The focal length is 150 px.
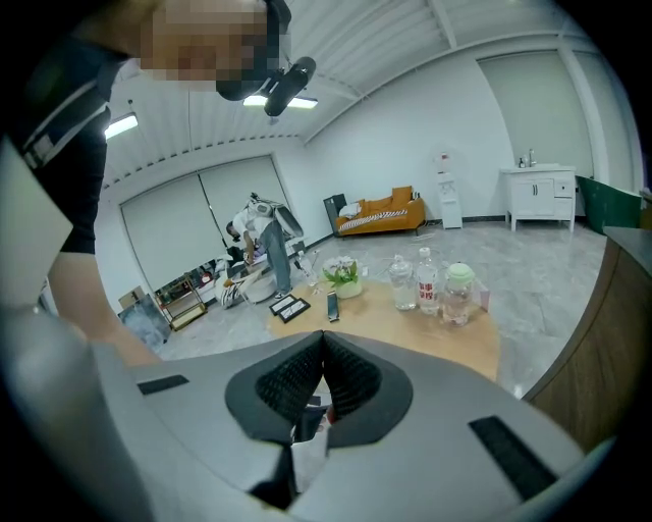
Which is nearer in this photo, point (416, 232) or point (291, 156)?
point (416, 232)

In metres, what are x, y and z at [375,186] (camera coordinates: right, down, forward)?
(1.004, -1.457, 2.959)

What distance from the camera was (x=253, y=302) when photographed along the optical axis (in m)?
1.99

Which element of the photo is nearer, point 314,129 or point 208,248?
point 208,248

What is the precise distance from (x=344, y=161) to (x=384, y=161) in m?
0.97

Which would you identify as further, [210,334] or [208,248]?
[208,248]

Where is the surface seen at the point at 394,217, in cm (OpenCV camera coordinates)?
(112.5, -64.0, 239.8)

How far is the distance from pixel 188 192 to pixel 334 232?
346.5 centimetres

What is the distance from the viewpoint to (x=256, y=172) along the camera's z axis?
121.81 inches

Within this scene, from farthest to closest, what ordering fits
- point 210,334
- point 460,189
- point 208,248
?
point 208,248, point 460,189, point 210,334

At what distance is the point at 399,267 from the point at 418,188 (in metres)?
2.69

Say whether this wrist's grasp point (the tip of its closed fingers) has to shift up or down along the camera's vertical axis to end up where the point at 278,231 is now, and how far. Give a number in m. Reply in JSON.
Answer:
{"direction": "up", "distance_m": 0.335}

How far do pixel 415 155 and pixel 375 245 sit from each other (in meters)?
1.73

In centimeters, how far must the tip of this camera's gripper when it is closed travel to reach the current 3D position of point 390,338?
43.0

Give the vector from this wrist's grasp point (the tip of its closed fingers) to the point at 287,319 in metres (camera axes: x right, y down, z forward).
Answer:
(-0.178, 0.246, 0.575)

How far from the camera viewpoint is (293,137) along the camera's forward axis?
333.0cm

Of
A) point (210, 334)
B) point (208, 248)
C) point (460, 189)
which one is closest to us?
point (210, 334)

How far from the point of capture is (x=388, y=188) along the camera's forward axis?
2.79 meters

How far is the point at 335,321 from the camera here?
0.58m

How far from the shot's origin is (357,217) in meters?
3.29

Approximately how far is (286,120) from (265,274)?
3.12m

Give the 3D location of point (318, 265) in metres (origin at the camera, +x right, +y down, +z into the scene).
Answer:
(-0.150, 0.162, 2.609)

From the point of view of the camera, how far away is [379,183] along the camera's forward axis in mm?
2864

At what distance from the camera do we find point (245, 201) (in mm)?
3049

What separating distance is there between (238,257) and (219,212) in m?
1.05

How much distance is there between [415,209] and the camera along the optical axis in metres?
2.28

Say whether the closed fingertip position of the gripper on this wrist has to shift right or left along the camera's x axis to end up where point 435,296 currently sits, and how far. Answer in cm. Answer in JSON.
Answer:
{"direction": "right", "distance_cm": 34.6}
